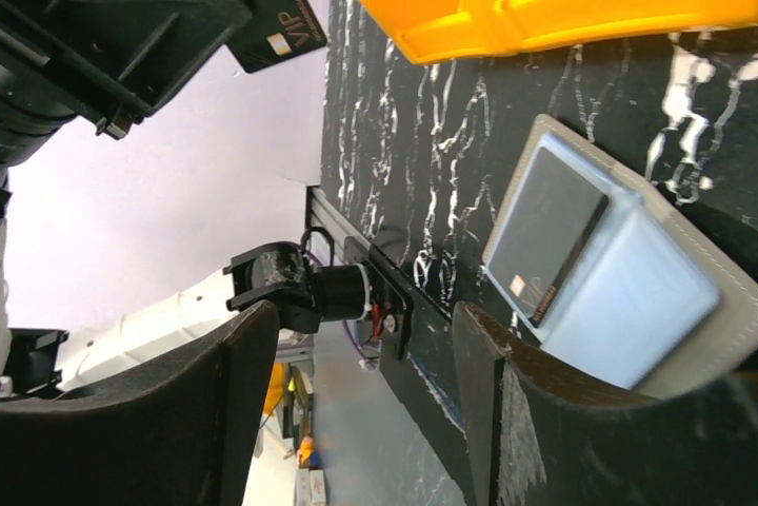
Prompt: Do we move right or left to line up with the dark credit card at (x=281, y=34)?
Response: Left

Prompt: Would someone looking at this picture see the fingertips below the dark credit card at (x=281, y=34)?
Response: Yes

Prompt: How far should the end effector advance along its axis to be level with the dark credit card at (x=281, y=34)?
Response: 6.5in

